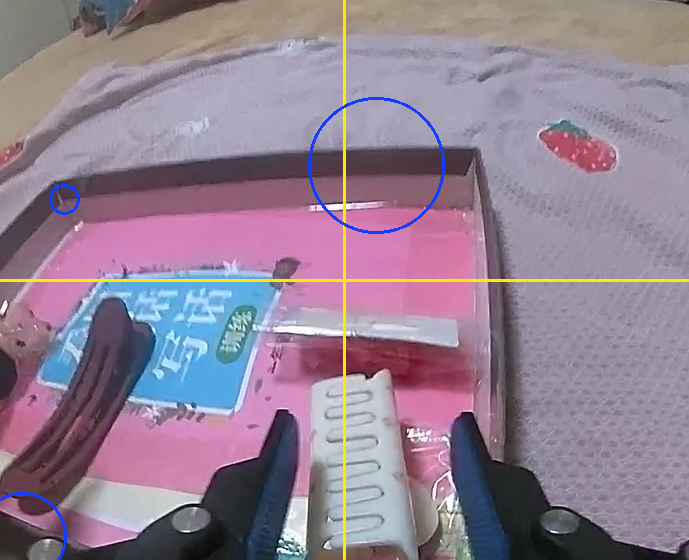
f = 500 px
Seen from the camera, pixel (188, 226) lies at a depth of 30.6 cm.
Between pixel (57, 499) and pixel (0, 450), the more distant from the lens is pixel (0, 450).
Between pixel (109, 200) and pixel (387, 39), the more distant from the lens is pixel (387, 39).
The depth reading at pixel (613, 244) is 22.6 cm.
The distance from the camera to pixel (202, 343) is 22.3 cm.
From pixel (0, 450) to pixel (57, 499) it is 5.8 cm.
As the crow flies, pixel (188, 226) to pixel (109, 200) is 7.4 cm.
